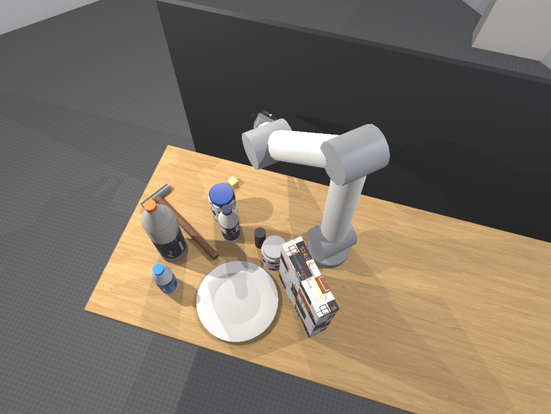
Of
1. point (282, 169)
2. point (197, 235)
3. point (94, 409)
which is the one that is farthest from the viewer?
point (94, 409)

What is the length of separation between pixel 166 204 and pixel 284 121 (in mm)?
546

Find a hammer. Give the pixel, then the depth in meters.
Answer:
(182,221), 1.329 meters

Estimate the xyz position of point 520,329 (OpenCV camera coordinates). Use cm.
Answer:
(73.0, 36.5, 121.4)

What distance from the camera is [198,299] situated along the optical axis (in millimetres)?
1224

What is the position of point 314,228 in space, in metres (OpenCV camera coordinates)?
(0.116, 0.063, 1.211)

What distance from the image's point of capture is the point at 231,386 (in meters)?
1.995

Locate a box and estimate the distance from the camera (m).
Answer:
(306,287), 0.982 m

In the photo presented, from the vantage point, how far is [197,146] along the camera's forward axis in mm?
1807

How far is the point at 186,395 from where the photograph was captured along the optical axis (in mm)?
1973

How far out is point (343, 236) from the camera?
1.162 meters

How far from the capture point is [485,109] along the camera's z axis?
3.880 feet

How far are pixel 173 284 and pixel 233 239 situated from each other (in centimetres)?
23.0

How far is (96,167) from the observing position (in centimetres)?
256.5

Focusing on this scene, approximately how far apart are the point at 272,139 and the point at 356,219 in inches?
20.04

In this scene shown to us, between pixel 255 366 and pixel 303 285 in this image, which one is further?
pixel 255 366

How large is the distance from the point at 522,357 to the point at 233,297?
86.0cm

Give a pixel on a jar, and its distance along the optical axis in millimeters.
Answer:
(272, 251), 1199 millimeters

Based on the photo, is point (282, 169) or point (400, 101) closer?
point (400, 101)

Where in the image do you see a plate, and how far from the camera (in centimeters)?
[237,301], 123.3 centimeters

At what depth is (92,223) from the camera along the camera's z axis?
2.386 metres
